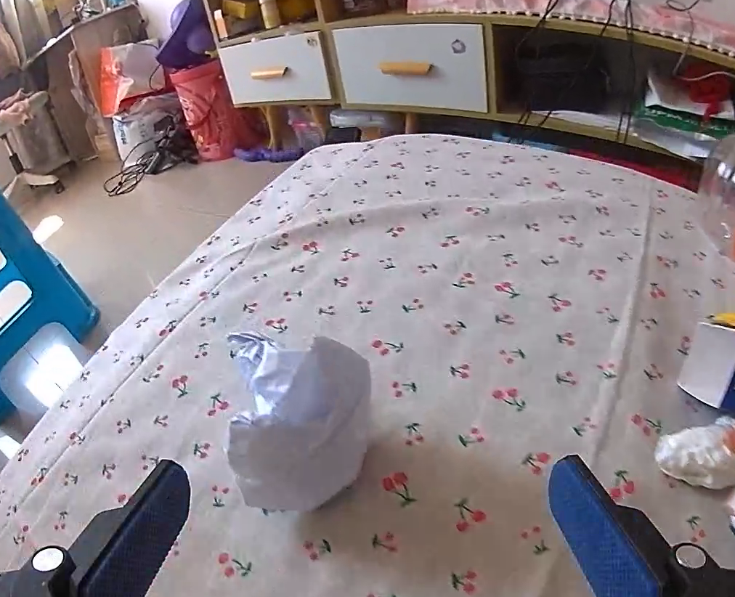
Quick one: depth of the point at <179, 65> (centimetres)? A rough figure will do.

127

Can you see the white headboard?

No

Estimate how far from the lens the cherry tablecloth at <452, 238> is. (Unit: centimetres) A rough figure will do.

34

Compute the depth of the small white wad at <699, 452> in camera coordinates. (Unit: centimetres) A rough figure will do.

16

